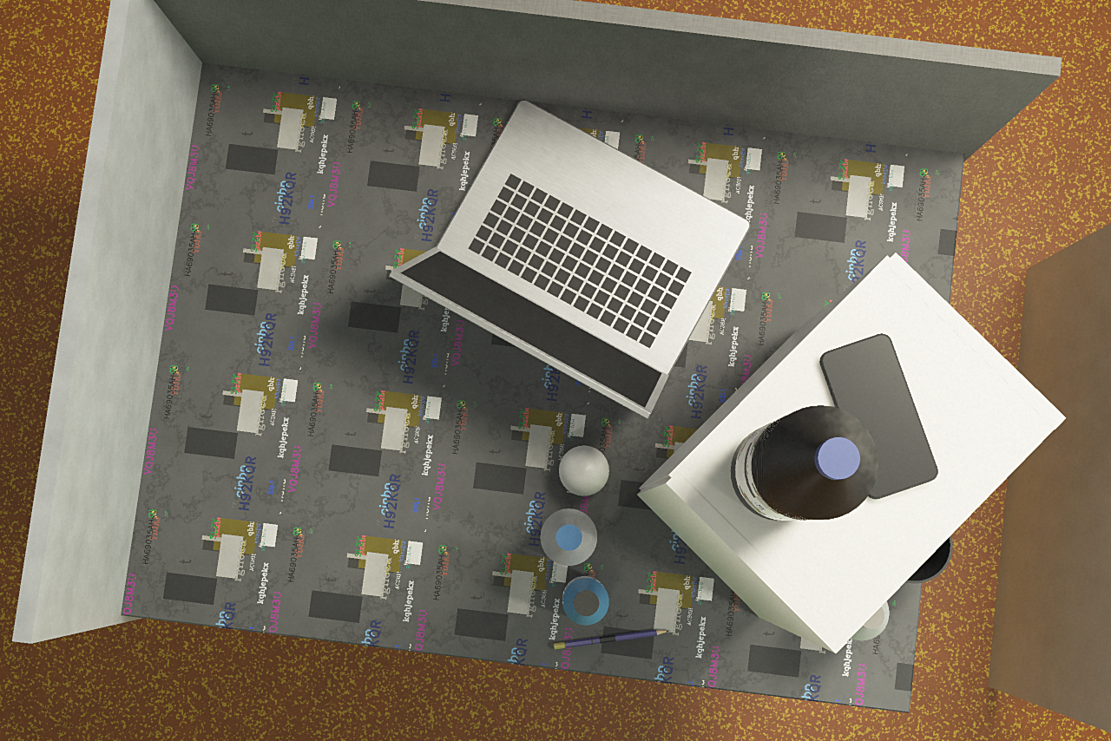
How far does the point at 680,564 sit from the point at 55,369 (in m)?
0.788

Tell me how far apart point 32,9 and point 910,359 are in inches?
79.46

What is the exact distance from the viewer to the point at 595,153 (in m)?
1.999

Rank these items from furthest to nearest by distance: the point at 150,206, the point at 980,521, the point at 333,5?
the point at 980,521
the point at 150,206
the point at 333,5

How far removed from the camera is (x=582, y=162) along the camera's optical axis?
78.67 inches

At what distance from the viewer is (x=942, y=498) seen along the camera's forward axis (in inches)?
56.18

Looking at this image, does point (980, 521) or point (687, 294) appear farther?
point (980, 521)

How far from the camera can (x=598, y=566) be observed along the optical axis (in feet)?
6.431

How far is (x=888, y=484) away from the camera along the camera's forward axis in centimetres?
142.0

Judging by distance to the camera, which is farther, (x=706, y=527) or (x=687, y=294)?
(x=687, y=294)

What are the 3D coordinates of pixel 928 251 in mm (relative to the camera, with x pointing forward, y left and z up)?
(1998, -476, 152)

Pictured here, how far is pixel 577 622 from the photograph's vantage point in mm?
1863

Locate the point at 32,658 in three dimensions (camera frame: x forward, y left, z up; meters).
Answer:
(2.744, 0.916, -0.504)

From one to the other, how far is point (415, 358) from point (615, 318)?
0.259m

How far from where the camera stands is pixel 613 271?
1.983m

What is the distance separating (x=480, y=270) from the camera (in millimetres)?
1985

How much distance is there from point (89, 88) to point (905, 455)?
1.928 meters
